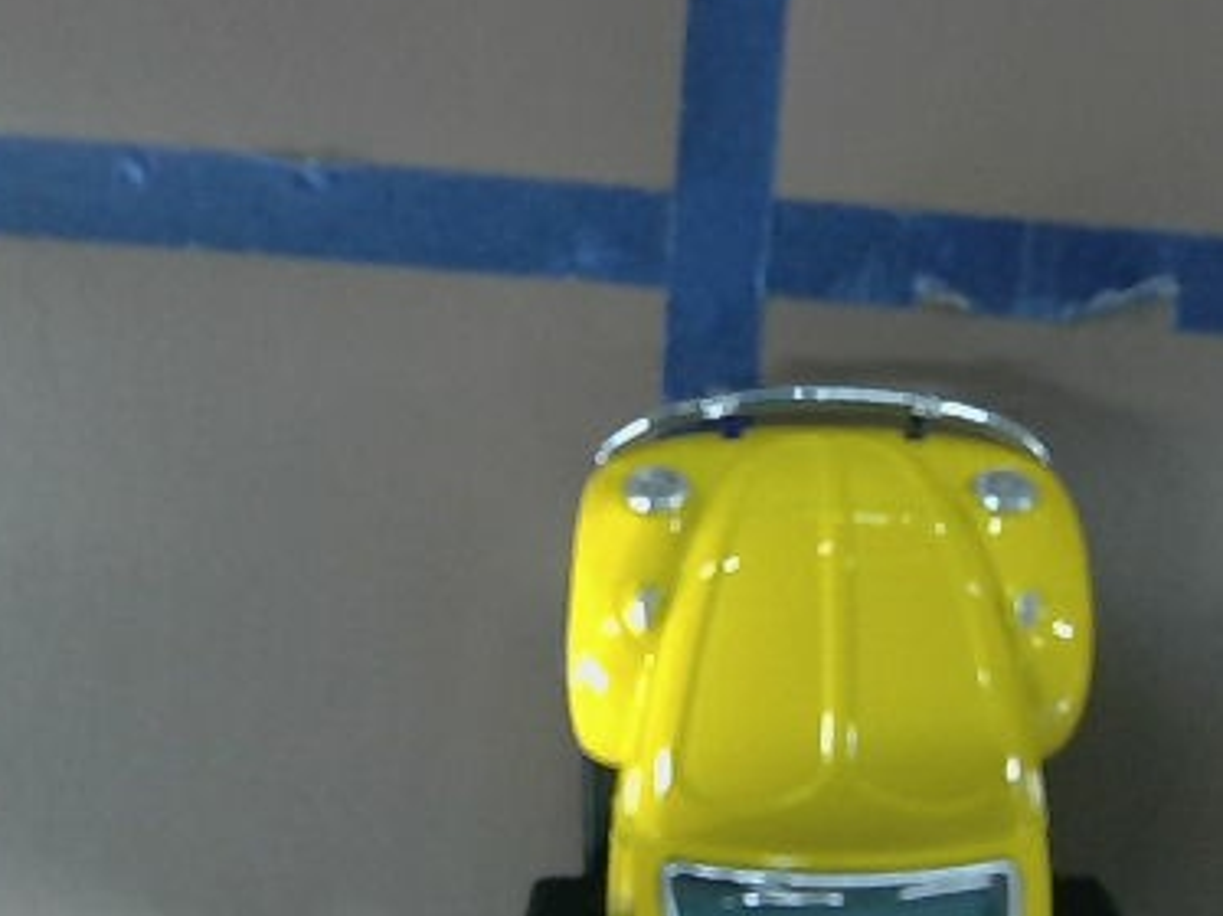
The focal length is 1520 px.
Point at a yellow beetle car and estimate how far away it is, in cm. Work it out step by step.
Position in the image: (828, 649)
Opposite edges: (616, 794), (1041, 794)
Size in pixels = 1041 - 616 = 425 px
Real size ≈ 3.6 cm
Depth = focal length · real size / size in pixels = 1520 · 3.6 / 425 = 12.9 cm
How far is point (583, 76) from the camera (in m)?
0.150
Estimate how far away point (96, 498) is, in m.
0.154
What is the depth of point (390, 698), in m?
0.158
